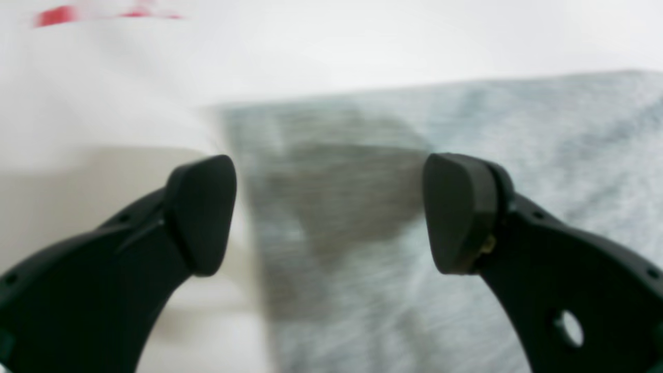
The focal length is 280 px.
1. Estimate the camera's range to the surface at x=279, y=307. Reply in plain English.
Maybe 14.6 centimetres.
2. please estimate depth for the surface at x=470, y=115
Reply in plain English.
14.1 centimetres, roughly.
3. Find the distance between the surface at x=268, y=90 and the camera. Reply in plain English.
The depth is 14.6 centimetres.
